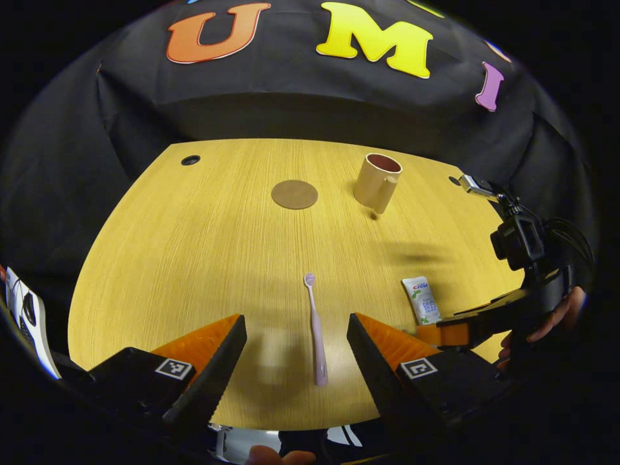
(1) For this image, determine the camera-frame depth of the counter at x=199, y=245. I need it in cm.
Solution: 30.4
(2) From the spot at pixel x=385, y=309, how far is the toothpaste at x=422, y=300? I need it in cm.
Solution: 6.6
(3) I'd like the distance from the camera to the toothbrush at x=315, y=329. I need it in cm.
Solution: 23.6
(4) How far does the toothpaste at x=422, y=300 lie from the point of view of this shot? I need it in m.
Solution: 0.274
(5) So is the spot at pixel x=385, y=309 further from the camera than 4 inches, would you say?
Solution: Yes.
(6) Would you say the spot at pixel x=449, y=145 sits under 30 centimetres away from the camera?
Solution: No.
